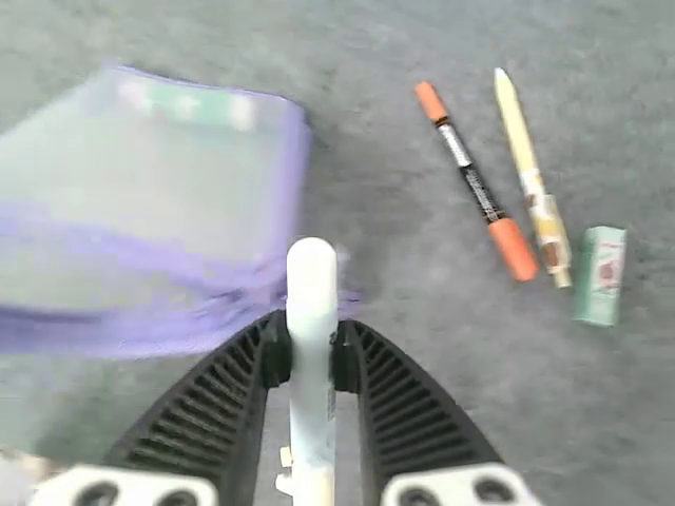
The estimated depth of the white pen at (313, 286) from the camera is 11.9 cm.
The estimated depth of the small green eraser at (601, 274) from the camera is 28.7 cm.
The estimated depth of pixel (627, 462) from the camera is 28.9 cm.
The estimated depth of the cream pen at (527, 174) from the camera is 30.0 cm.
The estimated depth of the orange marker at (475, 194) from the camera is 30.4 cm.
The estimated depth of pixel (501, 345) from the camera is 29.8 cm.
